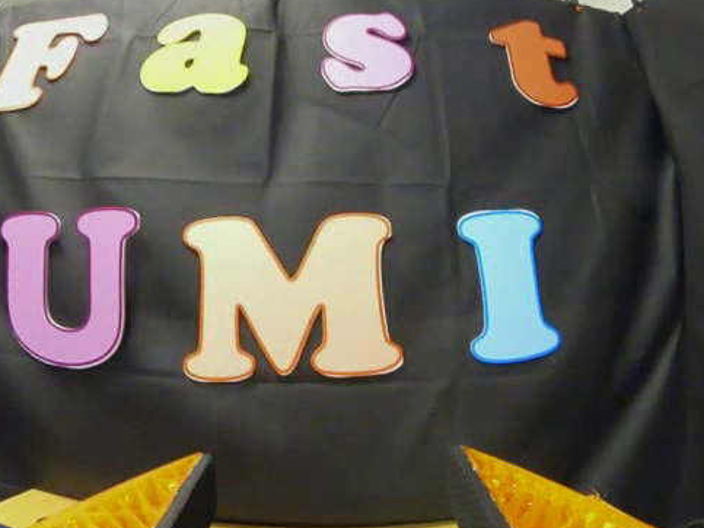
Tell me which of the spot at pixel x=331, y=22 and the spot at pixel x=37, y=175 sits nearer to the lens.
Answer:
the spot at pixel x=37, y=175
Tell me which of the spot at pixel x=94, y=41 and the spot at pixel x=142, y=378 sits nearer to the lens.
Answer:
the spot at pixel x=142, y=378
Find the distance between the spot at pixel x=75, y=396 and the camera.
Answer:
63.9 cm
please estimate depth for the spot at pixel x=363, y=273
Answer:
75.8 cm
